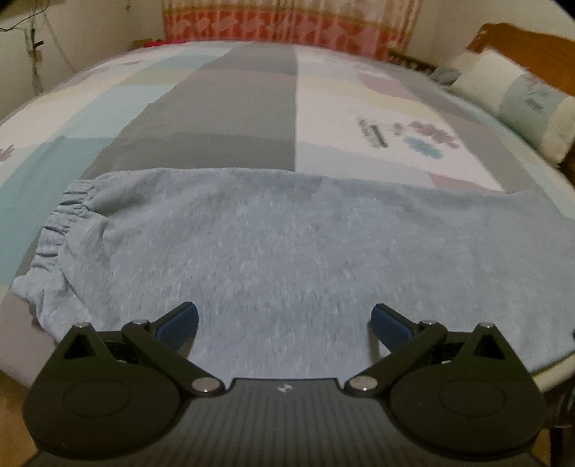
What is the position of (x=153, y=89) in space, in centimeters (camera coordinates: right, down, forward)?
(-24.8, -29.2, 40.4)

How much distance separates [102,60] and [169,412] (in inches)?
90.50

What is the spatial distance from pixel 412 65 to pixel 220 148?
6.909ft

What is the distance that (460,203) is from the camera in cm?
24.3

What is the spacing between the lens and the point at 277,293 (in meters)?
0.15

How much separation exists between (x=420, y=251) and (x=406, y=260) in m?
0.02

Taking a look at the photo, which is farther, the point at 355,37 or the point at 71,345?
the point at 355,37

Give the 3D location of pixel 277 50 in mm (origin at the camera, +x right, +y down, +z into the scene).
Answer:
(-25, -716, 811)

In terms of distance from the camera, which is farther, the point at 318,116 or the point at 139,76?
the point at 139,76

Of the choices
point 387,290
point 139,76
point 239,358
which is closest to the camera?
point 239,358

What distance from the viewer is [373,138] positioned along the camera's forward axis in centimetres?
33.3

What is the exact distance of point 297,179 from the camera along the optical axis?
0.22 m

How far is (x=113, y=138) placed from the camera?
0.884ft

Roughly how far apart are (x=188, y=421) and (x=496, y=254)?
27.9cm

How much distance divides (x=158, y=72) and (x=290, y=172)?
1.786 feet

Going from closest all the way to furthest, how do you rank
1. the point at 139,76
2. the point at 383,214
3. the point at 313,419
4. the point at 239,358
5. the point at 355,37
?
the point at 313,419, the point at 239,358, the point at 383,214, the point at 139,76, the point at 355,37

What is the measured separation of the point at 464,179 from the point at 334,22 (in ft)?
7.46

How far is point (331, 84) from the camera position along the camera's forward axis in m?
0.51

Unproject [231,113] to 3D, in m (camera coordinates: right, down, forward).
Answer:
(-0.072, -0.175, 0.328)

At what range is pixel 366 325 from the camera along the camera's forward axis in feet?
0.48

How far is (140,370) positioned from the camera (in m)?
0.06

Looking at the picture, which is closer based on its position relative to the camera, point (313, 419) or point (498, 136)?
point (313, 419)

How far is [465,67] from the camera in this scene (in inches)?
34.29
